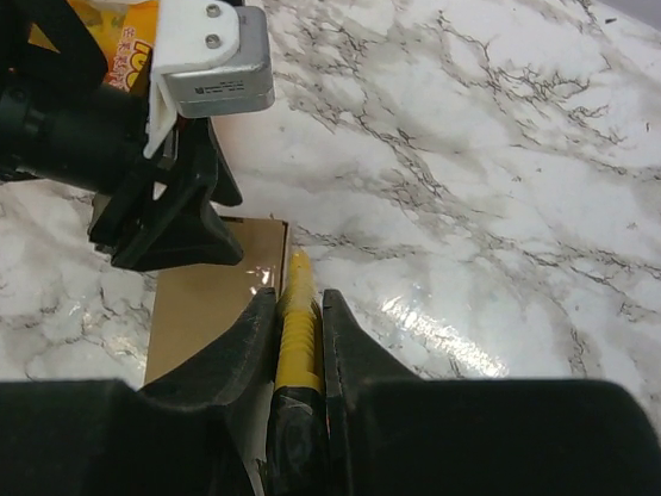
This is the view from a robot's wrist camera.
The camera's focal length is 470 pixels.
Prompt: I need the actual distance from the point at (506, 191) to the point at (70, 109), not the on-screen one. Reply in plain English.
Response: About 335mm, straight-line.

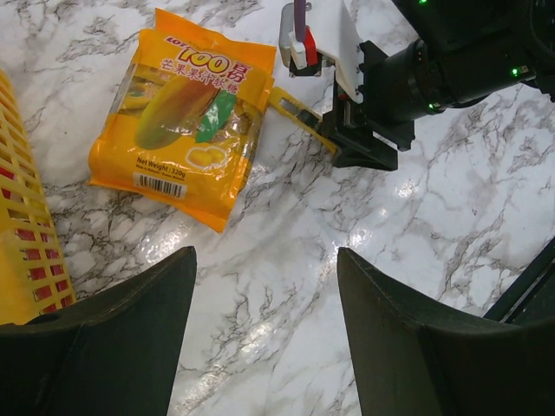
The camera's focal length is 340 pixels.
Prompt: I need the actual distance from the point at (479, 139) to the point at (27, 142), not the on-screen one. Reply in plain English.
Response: About 530mm, straight-line.

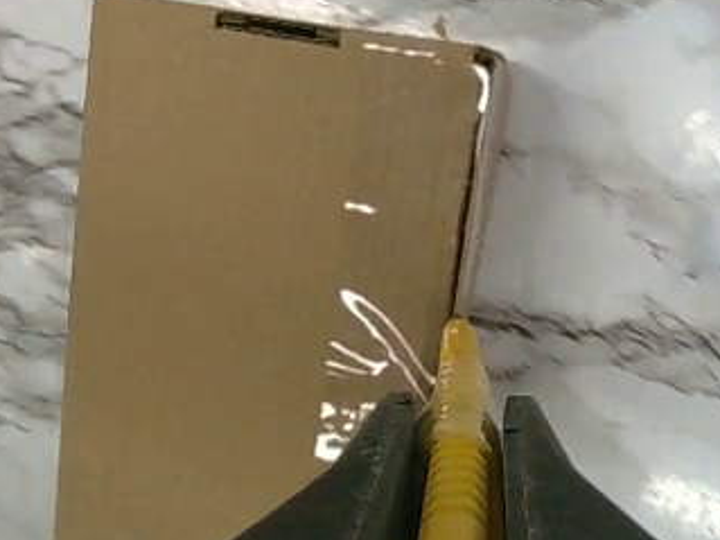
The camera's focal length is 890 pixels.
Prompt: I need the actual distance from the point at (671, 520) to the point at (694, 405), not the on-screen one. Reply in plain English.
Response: About 36mm, straight-line.

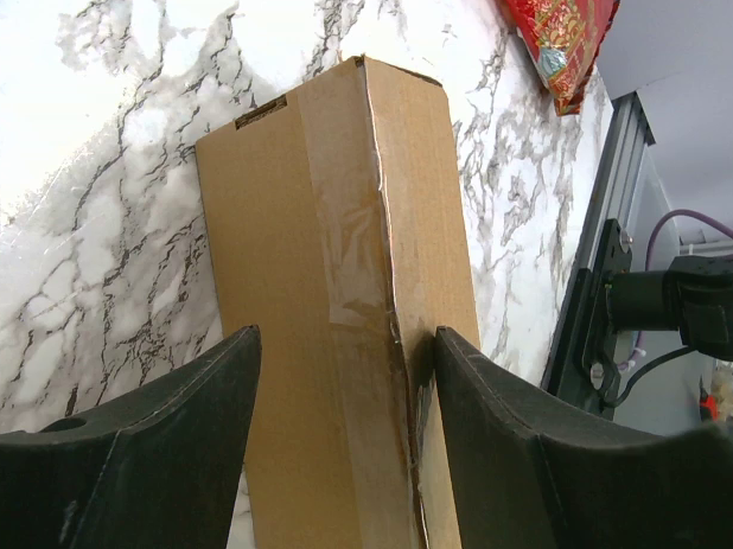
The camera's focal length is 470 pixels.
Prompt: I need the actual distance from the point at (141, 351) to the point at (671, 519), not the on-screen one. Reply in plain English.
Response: About 177mm, straight-line.

